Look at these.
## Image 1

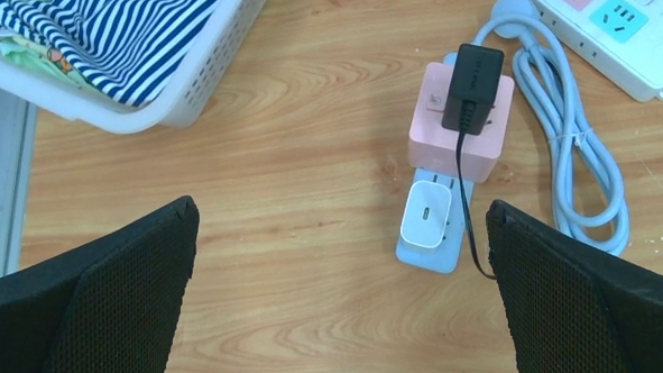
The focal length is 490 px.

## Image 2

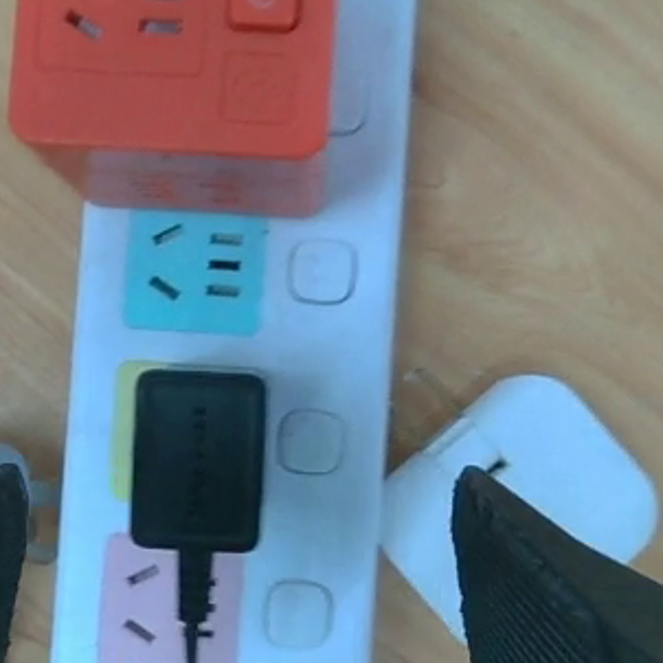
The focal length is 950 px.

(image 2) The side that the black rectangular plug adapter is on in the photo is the left.
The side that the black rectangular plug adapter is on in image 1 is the right.
